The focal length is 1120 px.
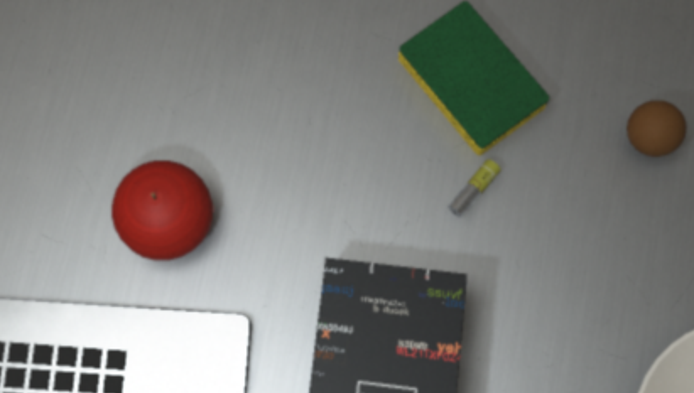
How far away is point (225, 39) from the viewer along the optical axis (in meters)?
0.924

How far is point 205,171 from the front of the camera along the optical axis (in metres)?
0.894

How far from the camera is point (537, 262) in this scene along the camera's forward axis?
87.5cm

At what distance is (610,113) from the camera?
2.977ft

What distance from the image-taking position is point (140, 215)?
81.3 centimetres

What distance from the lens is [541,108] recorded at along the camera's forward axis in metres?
0.894

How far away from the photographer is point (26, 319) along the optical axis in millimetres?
849

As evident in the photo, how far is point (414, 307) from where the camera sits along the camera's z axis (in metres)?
0.797

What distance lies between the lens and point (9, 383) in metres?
0.835
